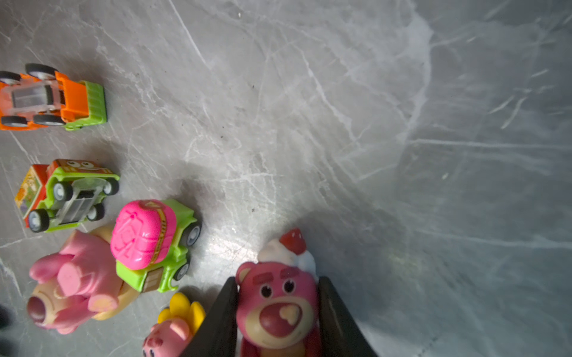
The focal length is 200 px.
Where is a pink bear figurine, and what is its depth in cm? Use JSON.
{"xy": [277, 313], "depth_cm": 7.5}
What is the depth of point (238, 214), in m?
0.117
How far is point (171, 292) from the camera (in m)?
0.132
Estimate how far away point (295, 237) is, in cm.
9.3
